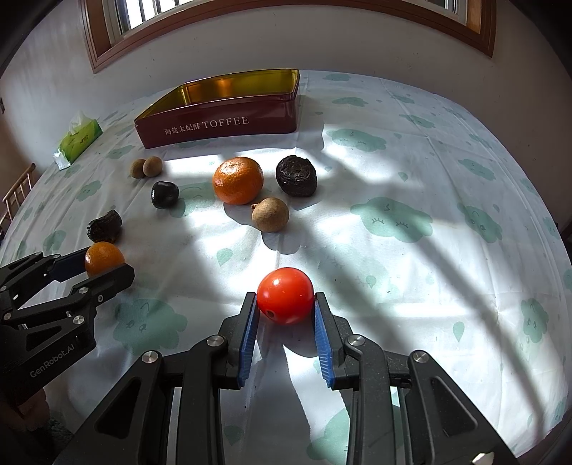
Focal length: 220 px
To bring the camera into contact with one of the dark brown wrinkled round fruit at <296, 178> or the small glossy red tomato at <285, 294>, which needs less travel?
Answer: the small glossy red tomato
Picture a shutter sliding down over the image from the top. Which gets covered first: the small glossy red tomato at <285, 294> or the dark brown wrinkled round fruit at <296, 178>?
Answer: the dark brown wrinkled round fruit
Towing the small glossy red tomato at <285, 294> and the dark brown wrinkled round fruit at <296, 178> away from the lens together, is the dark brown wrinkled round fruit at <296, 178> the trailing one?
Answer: no
